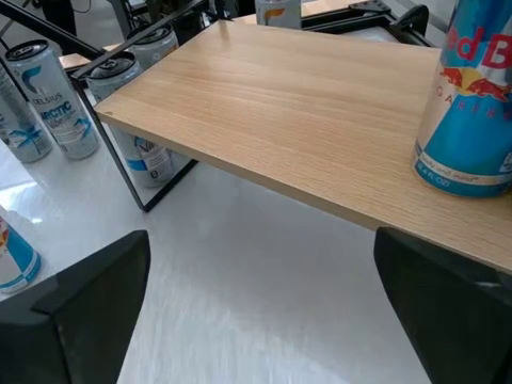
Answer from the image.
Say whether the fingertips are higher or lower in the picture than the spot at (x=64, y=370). higher
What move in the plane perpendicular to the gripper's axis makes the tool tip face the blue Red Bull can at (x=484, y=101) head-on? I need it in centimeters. 10.1 cm right, 3.9 cm up
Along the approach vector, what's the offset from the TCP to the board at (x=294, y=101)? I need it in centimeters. 18.5 cm
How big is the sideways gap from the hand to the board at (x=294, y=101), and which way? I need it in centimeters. 3.9 cm right
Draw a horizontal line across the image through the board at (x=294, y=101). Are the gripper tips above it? no
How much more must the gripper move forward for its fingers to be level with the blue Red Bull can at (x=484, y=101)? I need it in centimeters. 6.0 cm
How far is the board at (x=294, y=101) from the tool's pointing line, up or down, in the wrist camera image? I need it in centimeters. 2.4 cm up
